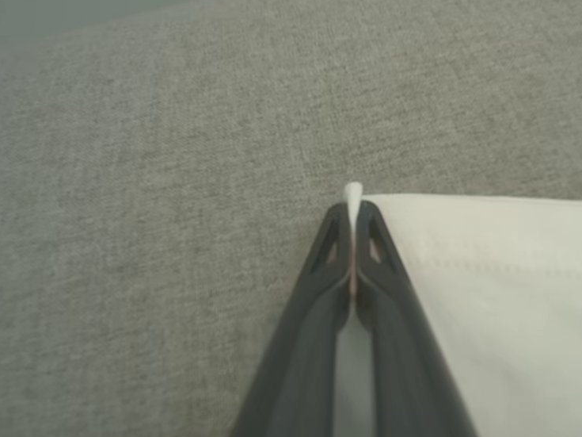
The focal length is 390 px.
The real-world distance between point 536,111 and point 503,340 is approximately 0.063m.
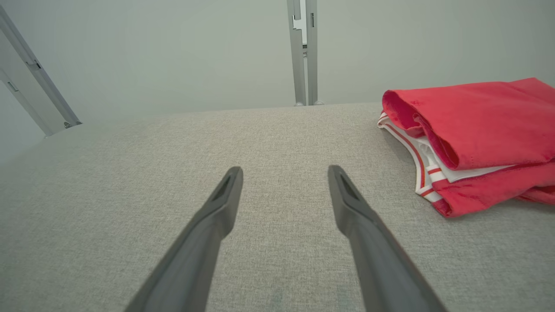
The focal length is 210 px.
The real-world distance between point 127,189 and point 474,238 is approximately 0.379m.
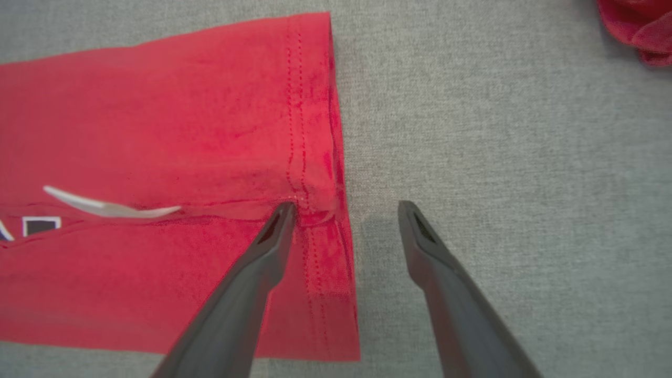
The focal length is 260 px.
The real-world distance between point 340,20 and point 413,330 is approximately 0.151m.
